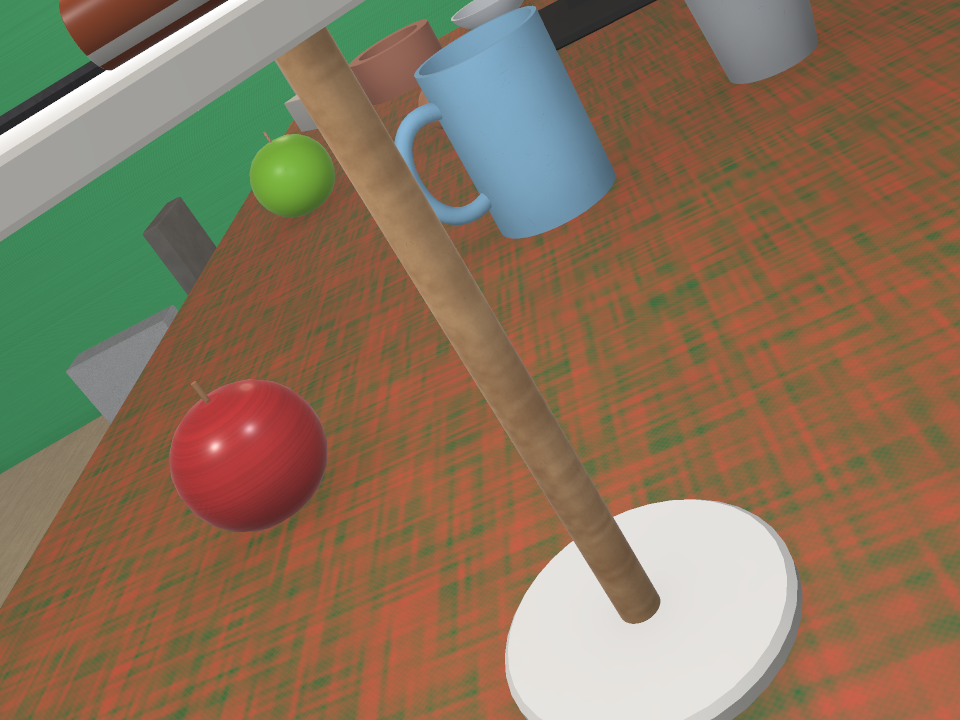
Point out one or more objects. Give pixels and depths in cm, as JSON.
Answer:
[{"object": "bowl", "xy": [483, 14], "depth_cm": 110.1}]

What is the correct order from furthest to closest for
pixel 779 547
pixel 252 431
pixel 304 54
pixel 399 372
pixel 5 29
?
pixel 5 29 > pixel 399 372 > pixel 252 431 > pixel 779 547 > pixel 304 54

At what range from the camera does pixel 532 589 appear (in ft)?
0.962

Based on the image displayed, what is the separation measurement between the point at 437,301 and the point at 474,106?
0.316 meters

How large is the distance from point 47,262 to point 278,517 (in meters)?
3.202

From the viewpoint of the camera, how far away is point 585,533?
0.807 feet

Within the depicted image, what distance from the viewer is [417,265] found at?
0.210 meters

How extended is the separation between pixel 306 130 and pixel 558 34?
406 mm

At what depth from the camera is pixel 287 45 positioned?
13.0 centimetres

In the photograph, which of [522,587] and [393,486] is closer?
[522,587]

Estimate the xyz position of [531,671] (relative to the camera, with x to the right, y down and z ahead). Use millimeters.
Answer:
(14, 85, 266)

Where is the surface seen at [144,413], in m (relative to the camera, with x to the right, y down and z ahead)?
(-0.217, 0.035, 0.626)

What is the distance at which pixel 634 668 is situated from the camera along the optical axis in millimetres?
249

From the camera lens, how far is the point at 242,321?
0.683 metres

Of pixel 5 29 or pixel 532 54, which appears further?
pixel 5 29

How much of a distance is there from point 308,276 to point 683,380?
39.4 centimetres

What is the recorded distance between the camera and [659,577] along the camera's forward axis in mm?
271

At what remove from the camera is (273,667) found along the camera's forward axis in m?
0.339
